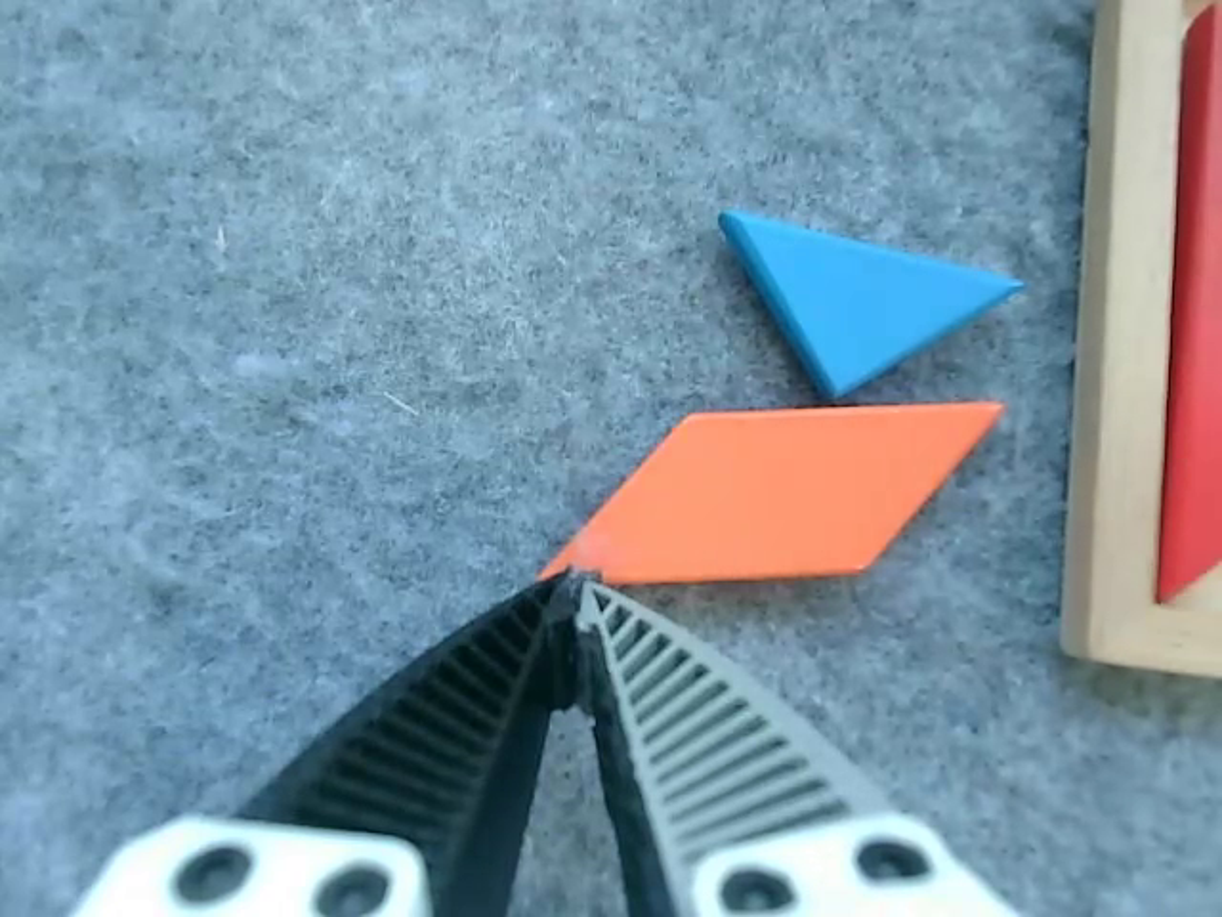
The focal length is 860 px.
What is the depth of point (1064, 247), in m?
0.140
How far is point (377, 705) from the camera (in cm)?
9.6
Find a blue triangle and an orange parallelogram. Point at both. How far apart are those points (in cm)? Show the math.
Blue triangle: pixel (860, 298), depth ≈ 13.0 cm
Orange parallelogram: pixel (781, 493), depth ≈ 12.7 cm
Offset in the image plane ≈ 3.2 cm
Depth offset = 13.0 − 12.7 = 0.3 cm
Straight-line distance = √(offset in the image plane² + depth offset²) = √(3.2² + 0.3²) = 3.2 cm
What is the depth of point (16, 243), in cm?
14.0
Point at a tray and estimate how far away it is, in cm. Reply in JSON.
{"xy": [1117, 287], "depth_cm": 13.1}
